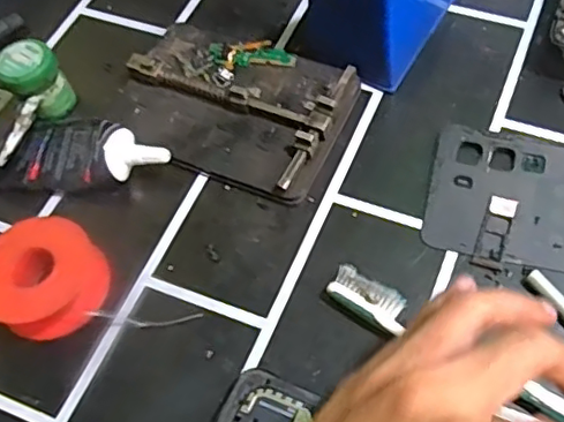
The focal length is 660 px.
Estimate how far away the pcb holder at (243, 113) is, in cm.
37.5
